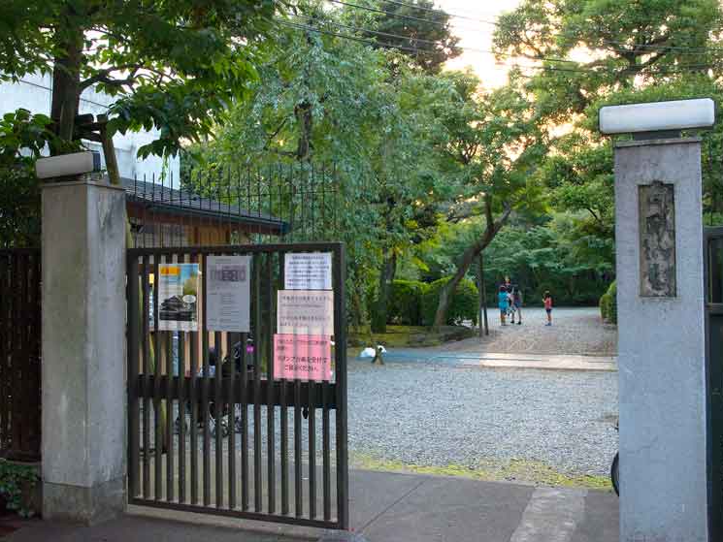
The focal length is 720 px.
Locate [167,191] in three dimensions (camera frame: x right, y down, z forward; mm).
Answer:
(-2238, -918, 8286)

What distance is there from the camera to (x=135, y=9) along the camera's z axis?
5.80 meters

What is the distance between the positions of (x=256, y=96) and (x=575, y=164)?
8409mm

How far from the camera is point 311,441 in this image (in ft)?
16.6

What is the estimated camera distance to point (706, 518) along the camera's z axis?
13.8ft

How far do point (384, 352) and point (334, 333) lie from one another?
46.8 feet

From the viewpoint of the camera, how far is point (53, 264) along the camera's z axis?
550 centimetres

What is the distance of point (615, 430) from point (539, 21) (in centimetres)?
1442

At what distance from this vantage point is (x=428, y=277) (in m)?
40.4

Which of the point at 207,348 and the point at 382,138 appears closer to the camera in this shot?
the point at 207,348

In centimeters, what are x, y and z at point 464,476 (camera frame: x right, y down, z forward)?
(99, 197, 690)

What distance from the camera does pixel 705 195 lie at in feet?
24.9

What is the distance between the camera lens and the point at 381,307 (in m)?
23.7

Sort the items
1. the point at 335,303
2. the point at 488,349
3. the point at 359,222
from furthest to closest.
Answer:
the point at 488,349
the point at 359,222
the point at 335,303

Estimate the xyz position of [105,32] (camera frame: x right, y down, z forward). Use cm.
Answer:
(-250, -233, 700)

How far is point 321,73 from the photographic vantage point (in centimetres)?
1423

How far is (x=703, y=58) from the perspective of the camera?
56.1ft

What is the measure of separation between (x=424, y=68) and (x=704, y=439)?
26.8 meters

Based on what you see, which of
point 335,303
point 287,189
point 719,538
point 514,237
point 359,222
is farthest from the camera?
point 514,237

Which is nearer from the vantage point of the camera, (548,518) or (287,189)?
(548,518)

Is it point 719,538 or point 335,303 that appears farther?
point 335,303

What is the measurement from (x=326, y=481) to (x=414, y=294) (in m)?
20.0

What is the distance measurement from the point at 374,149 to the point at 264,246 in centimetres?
1138
